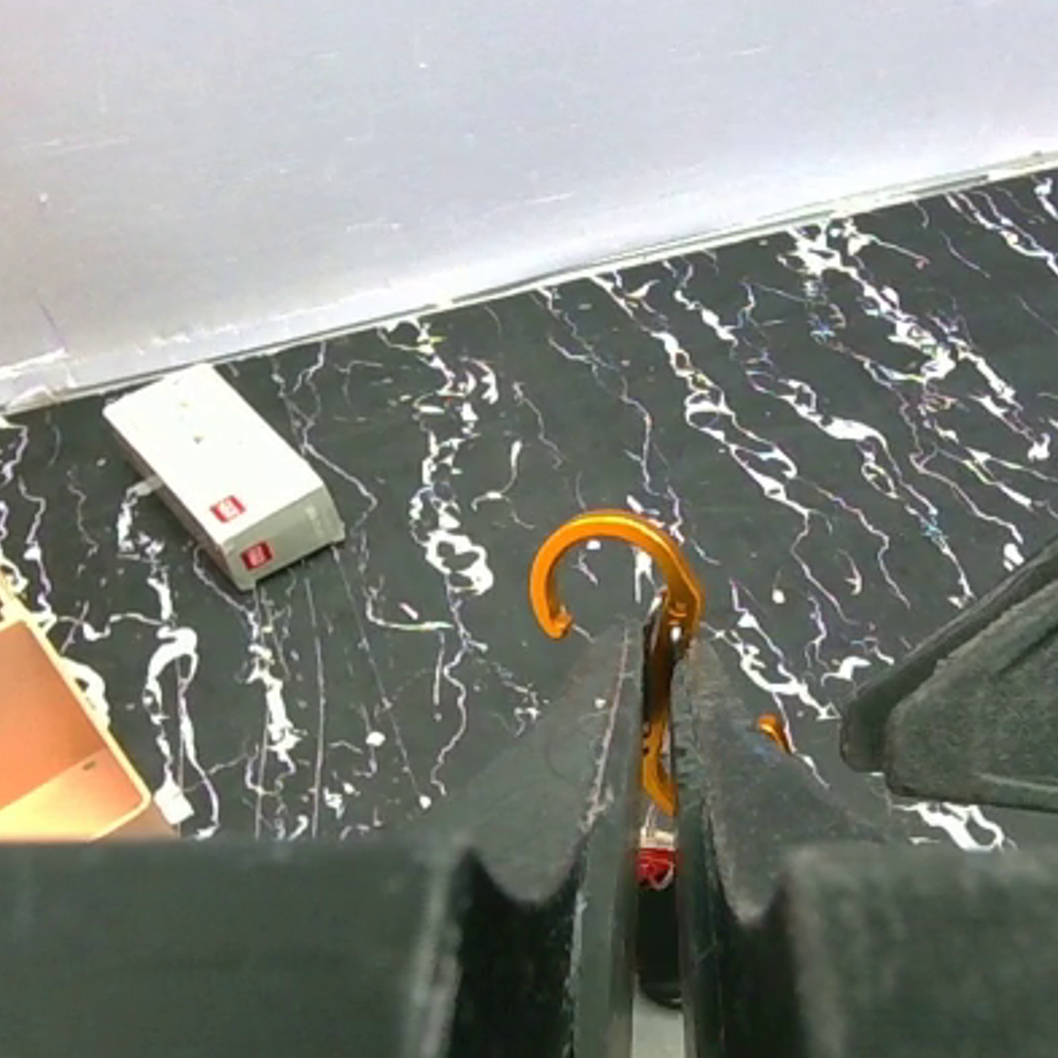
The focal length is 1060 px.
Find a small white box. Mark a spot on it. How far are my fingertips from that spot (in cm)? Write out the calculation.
Where the fingertips would meet: at (656, 666), depth ≈ 14.9 cm
Small white box: at (232, 477), depth ≈ 46.9 cm
Ahead = object depth - fingertip depth = 46.9 - 14.9 = 32.0 cm
Right of the fingertips ≈ -19.3 cm
Down from the fingertips ≈ -4.3 cm
Straight-line distance = √(ahead² + right² + down²) = √(32.0² + (-19.3)² + (-4.3)²) = 37.6 cm
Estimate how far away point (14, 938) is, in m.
0.032
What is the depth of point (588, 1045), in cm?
5.8
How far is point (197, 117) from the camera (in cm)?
50.9
